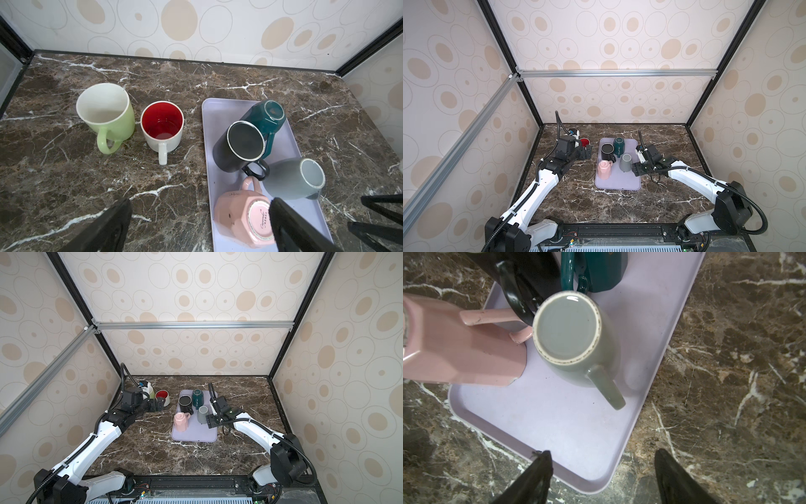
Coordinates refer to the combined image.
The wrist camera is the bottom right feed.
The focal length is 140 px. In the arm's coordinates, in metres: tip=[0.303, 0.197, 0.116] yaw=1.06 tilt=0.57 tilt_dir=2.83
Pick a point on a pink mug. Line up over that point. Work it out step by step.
Pink mug: at (457, 350)
Spot straight below the gripper: (612, 423)
Gap right in the picture ≈ -0.133 m
Gap up in the picture ≈ 0.077 m
Picture right, in the arm's axes = (cos(yaw), sin(yaw)) = (cos(1.06), sin(1.06)) = (0.489, 0.872)
Picture up, in the arm's axes = (-sin(yaw), cos(yaw)) = (-0.872, 0.489)
Move = gap right × picture right + gap up × picture up = -0.133 × (0.489, 0.872) + 0.077 × (-0.872, 0.489) = (-0.132, -0.078) m
Goal = tip + move = (0.303, 0.197) + (-0.132, -0.078) = (0.171, 0.119) m
Distance to move = √((-0.132)² + (-0.078)²) = 0.153 m
Already lined up (within 0.02 m)? 0.153 ≥ 0.02, so no
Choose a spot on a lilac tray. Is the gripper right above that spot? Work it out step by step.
Lilac tray: at (577, 426)
Spot straight below the gripper: (612, 423)
Gap right in the picture ≈ -0.050 m
Gap up in the picture ≈ -0.005 m
Picture right, in the arm's axes = (cos(yaw), sin(yaw)) = (cos(1.06), sin(1.06)) = (0.489, 0.872)
Picture up, in the arm's axes = (-sin(yaw), cos(yaw)) = (-0.872, 0.489)
Move = gap right × picture right + gap up × picture up = -0.050 × (0.489, 0.872) + (-0.005) × (-0.872, 0.489) = (-0.020, -0.046) m
Goal = tip + move = (0.303, 0.197) + (-0.020, -0.046) = (0.283, 0.151) m
Distance to move = √((-0.020)² + (-0.046)²) = 0.050 m
Lined up (within 0.02 m)? 0.050 ≥ 0.02, so no
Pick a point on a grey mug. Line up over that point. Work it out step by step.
Grey mug: at (573, 339)
Spot straight below the gripper: (612, 423)
Gap right in the picture ≈ -0.021 m
Gap up in the picture ≈ 0.076 m
Picture right, in the arm's axes = (cos(yaw), sin(yaw)) = (cos(1.06), sin(1.06)) = (0.489, 0.872)
Picture up, in the arm's axes = (-sin(yaw), cos(yaw)) = (-0.872, 0.489)
Move = gap right × picture right + gap up × picture up = -0.021 × (0.489, 0.872) + 0.076 × (-0.872, 0.489) = (-0.077, 0.019) m
Goal = tip + move = (0.303, 0.197) + (-0.077, 0.019) = (0.226, 0.216) m
Distance to move = √((-0.077)² + 0.019²) = 0.079 m
Already lined up (within 0.02 m)? 0.079 ≥ 0.02, so no
